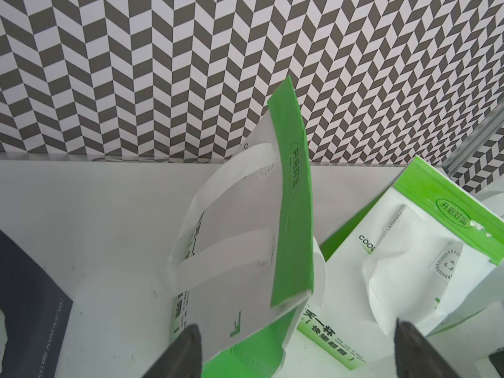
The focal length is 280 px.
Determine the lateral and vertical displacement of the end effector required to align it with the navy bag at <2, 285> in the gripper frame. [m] left by 0.215 and down by 0.079
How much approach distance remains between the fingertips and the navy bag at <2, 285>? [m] 0.092
